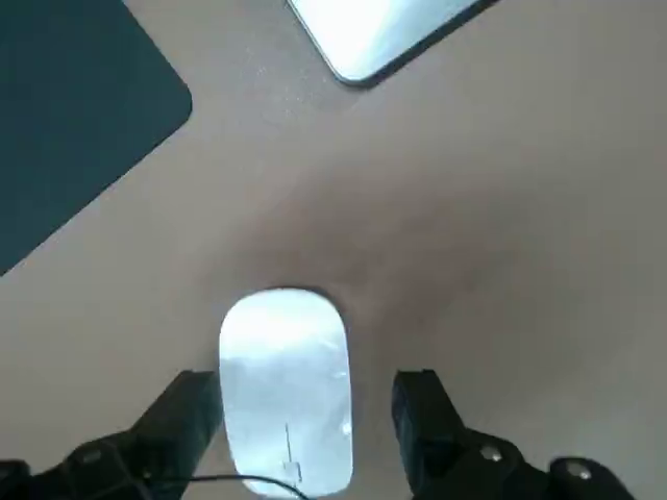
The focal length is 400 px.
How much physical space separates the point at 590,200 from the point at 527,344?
0.229 ft

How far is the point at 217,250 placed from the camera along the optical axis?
0.605 feet

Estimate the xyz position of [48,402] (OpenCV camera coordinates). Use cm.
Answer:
(-15.0, 7.7, 20.7)

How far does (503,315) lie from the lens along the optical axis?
18.5 cm

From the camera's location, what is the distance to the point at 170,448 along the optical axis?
0.099 metres

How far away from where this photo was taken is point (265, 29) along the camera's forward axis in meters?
0.162

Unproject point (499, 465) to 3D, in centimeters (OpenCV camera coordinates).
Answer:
(3.6, 4.6, 8.8)

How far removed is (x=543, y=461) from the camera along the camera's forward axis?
0.202 meters

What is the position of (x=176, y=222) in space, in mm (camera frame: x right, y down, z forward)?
(-73, -15, 182)

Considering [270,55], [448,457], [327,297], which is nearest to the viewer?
[448,457]

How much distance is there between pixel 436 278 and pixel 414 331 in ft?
0.090

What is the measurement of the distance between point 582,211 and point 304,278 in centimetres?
12.5

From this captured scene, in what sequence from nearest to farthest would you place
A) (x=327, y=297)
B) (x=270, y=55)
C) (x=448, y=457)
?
(x=448, y=457), (x=270, y=55), (x=327, y=297)

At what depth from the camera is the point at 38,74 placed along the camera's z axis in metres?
0.171

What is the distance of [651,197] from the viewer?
0.170 m

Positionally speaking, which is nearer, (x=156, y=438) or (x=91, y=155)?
(x=156, y=438)

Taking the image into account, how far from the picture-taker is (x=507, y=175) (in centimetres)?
17.1

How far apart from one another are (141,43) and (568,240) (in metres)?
0.200

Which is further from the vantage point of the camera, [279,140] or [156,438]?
[279,140]

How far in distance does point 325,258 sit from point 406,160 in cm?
5.6

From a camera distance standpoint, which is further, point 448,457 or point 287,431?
point 287,431

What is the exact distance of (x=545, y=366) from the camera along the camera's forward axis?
19.0 centimetres

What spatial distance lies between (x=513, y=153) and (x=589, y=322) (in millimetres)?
86
